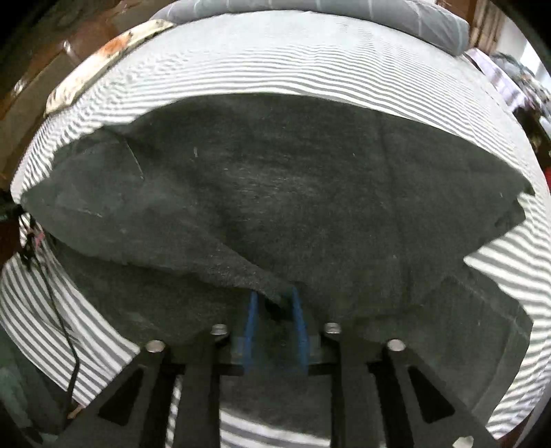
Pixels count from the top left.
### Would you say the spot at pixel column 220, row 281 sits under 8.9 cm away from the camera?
no

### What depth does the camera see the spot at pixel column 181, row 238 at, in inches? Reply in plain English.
In camera coordinates, the spot at pixel column 181, row 238 has a depth of 5.5 in.

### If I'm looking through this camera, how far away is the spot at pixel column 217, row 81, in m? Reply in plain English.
Seen from the camera, the spot at pixel column 217, row 81 lies at a depth of 0.244 m.

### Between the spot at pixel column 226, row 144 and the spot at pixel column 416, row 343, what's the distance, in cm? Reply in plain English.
The spot at pixel column 226, row 144 and the spot at pixel column 416, row 343 sit about 21.1 cm from each other.

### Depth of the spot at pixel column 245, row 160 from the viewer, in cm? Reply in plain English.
Looking through the camera, the spot at pixel column 245, row 160 is about 15.7 cm away.

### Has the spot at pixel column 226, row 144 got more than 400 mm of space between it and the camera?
no

